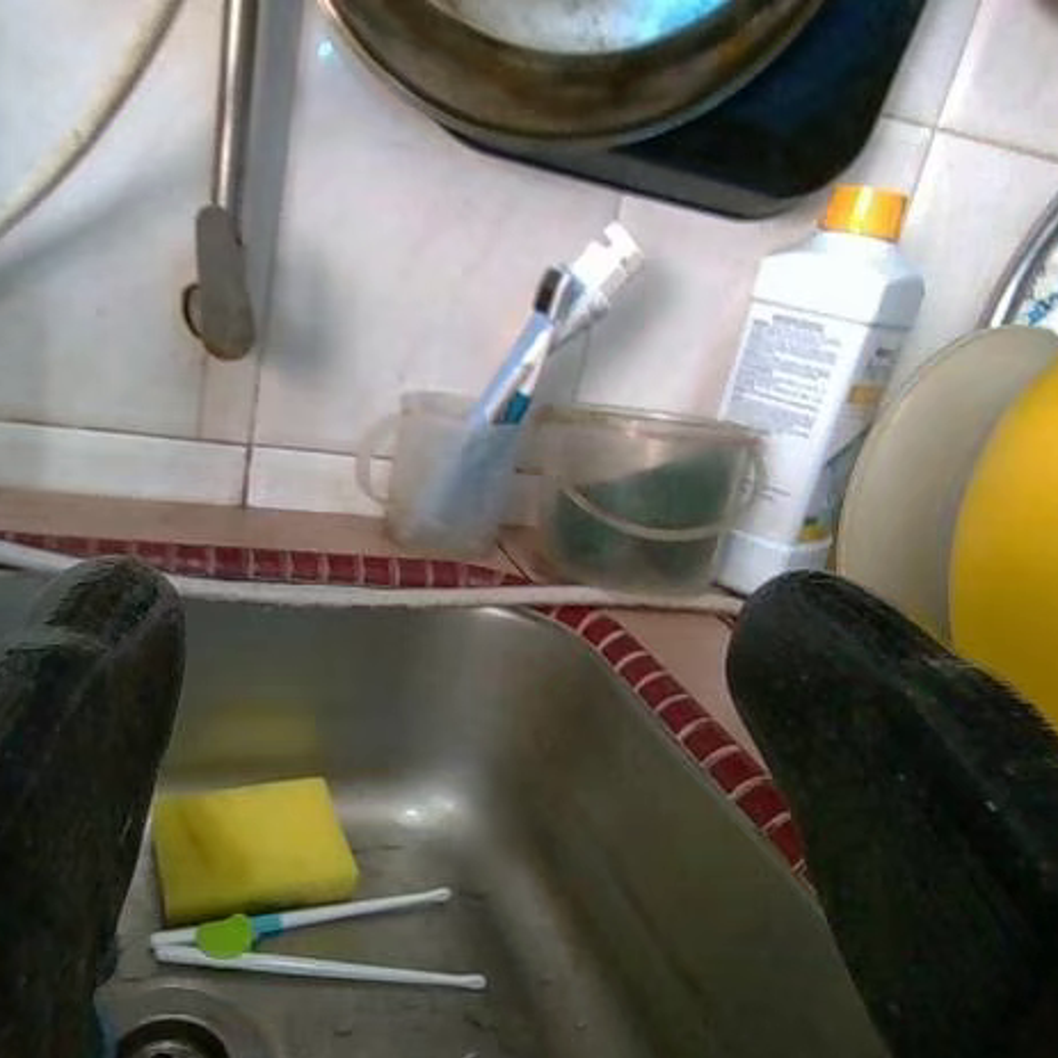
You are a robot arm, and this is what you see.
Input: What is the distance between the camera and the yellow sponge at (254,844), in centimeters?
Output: 46 centimeters.
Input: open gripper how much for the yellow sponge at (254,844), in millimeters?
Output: 64 millimeters.
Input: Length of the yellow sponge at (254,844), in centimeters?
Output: 9 centimeters.
